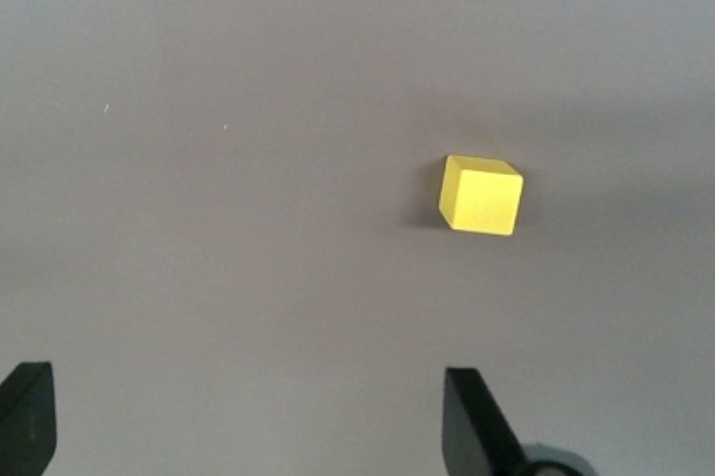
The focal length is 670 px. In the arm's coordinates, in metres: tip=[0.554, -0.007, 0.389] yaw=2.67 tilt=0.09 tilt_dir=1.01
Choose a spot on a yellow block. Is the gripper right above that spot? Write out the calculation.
Yellow block: at (479, 196)
Where the gripper would land: (284, 118)
Gap right in the picture ≈ 0.150 m
Gap up in the picture ≈ -0.055 m
Picture right, in the arm's axes = (cos(yaw), sin(yaw)) = (cos(2.67), sin(2.67)) = (-0.891, 0.454)
Picture up, in the arm's axes = (-sin(yaw), cos(yaw)) = (-0.454, -0.891)
Move = gap right · picture right + gap up · picture up = 0.150 · (-0.891, 0.454) + (-0.055) · (-0.454, -0.891) = (-0.109, 0.117) m
Goal = tip + move = (0.554, -0.007) + (-0.109, 0.117) = (0.445, 0.110) m
Distance to move = √((-0.109)² + 0.117²) = 0.160 m
Lined up (within 0.02 m)? 0.160 ≥ 0.02, so no
